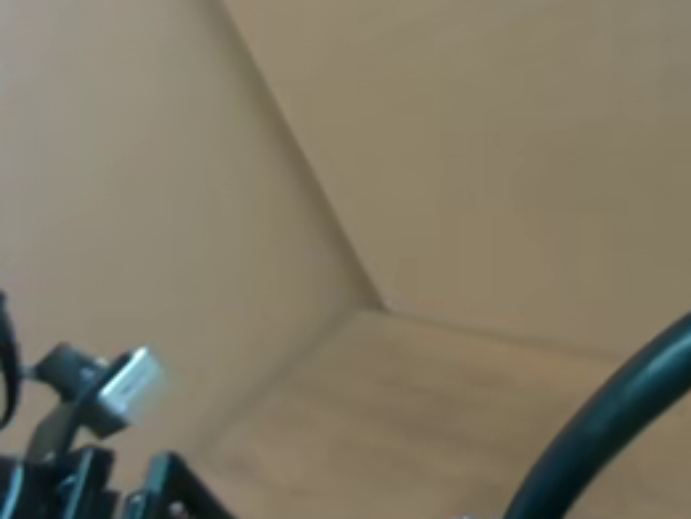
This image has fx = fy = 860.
The picture puts pixel [117, 162] at a depth of 1.002 meters.
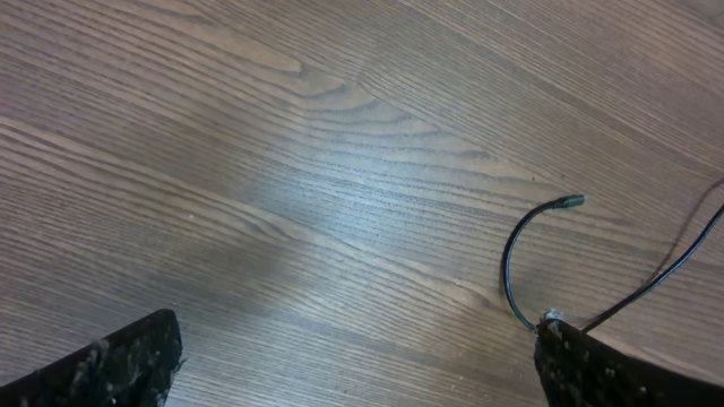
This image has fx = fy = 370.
The picture puts pixel [502, 114] at a depth of 0.347 meters.
